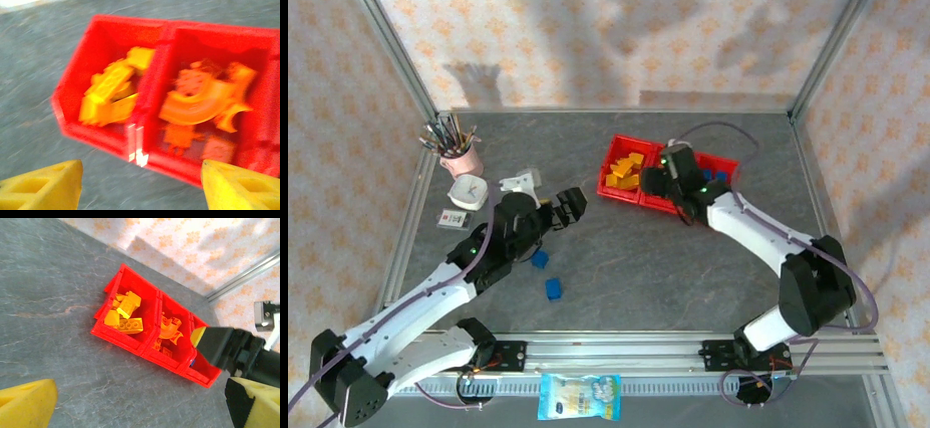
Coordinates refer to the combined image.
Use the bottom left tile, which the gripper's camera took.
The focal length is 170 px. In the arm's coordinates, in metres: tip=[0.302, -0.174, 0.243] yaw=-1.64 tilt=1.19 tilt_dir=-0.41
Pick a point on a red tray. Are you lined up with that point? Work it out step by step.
Red tray: at (118, 342)
Spot straight below the gripper: (38, 422)
Gap right in the image ≈ 0.099 m
Gap up in the image ≈ 0.147 m
Image right, in the arm's axes = (cos(yaw), sin(yaw)) = (cos(-1.64), sin(-1.64)) = (-0.069, -0.998)
Image up, in the arm's axes = (-sin(yaw), cos(yaw)) = (0.998, -0.069)
Move = gap right × image right + gap up × image up = 0.099 × (-0.069, -0.998) + 0.147 × (0.998, -0.069) = (0.140, -0.109) m
Goal = tip + move = (0.302, -0.174) + (0.140, -0.109) = (0.442, -0.283) m
Length of the move = √(0.140² + (-0.109)²) = 0.177 m
Lined up (within 0.02 m)? 0.177 ≥ 0.02, so no
